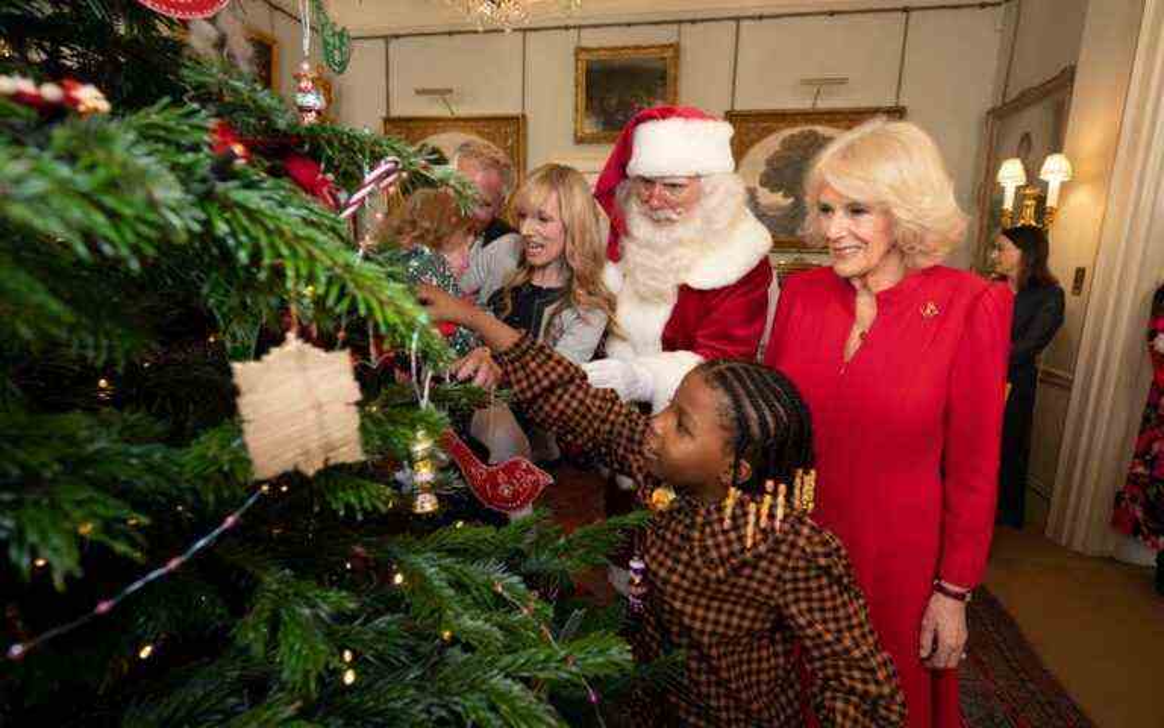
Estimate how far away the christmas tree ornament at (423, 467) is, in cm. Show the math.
Edge pixels: (422, 429), (426, 514)
True span ≈ 12.9 cm
Apparent span = sqrt((426 - 422)^2 + (514 - 429)^2) = 85 px
Focal length ≈ 610 px
Distance = focal length * true span / apparent span = 610 * 12.9 / 85 = 92.6 cm
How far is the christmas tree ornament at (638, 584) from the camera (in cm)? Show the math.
Edge pixels: (637, 555), (637, 613)
True span ≈ 12.7 cm
Apparent span = 613 - 555 = 58 px
Distance = focal length * true span / apparent span = 610 * 12.7 / 58 = 133.6 cm
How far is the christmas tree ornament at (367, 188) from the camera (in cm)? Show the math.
Edge pixels: (339, 215), (399, 160)
True span ≈ 8.8 cm
Apparent span = sqrt((399 - 339)^2 + (215 - 160)^2) = 81 px
Distance = focal length * true span / apparent span = 610 * 8.8 / 81 = 66.3 cm
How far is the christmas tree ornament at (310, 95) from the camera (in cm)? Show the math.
Edge pixels: (302, 61), (320, 121)
True span ≈ 7.7 cm
Apparent span = sqrt((320 - 302)^2 + (121 - 61)^2) = 63 px
Distance = focal length * true span / apparent span = 610 * 7.7 / 63 = 74.6 cm
